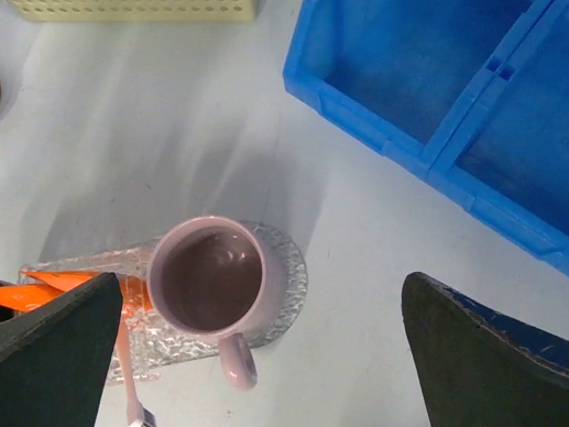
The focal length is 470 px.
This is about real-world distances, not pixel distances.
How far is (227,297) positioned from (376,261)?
0.446 ft

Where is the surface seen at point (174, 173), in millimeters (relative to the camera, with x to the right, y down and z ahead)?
(-109, -39, 465)

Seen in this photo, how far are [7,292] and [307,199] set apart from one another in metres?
0.26

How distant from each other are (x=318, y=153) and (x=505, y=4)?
0.776 ft

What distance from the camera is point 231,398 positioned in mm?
402

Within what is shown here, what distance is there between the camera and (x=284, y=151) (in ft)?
1.51

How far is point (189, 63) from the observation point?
19.59 inches

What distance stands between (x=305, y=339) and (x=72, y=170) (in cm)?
29.0

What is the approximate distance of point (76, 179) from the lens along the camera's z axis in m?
0.47

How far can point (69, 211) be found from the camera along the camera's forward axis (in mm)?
464

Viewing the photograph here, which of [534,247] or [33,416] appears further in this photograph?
[534,247]

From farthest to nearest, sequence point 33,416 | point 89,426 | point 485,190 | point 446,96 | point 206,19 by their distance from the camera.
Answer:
1. point 206,19
2. point 446,96
3. point 485,190
4. point 89,426
5. point 33,416

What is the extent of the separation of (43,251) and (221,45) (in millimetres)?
278

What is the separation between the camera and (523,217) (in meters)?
0.36

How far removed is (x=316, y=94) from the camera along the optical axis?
418 millimetres

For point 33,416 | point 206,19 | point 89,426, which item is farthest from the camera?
point 206,19

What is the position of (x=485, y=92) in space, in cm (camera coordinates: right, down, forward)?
(13.9, -8.3, 33.7)

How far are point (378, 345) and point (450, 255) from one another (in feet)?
0.33

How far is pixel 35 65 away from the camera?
0.52 metres

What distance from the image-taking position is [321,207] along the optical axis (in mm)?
441

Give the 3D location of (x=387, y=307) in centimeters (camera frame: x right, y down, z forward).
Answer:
(8.9, 8.1, 41.0)

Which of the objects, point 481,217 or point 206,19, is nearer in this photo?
point 481,217
